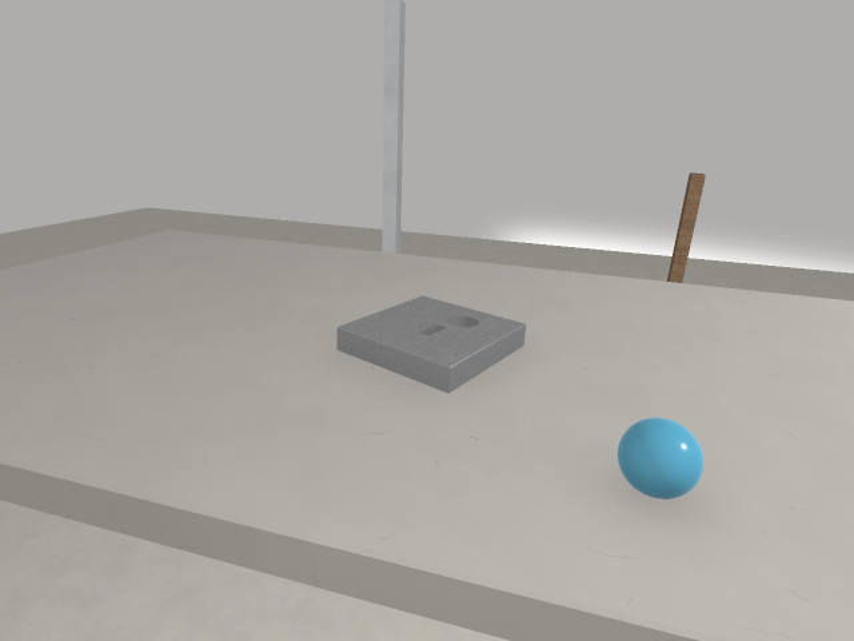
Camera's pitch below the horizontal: 21 deg
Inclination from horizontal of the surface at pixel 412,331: 0 deg
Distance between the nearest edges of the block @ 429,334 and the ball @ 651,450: 5 inches
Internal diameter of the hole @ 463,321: 1 inch
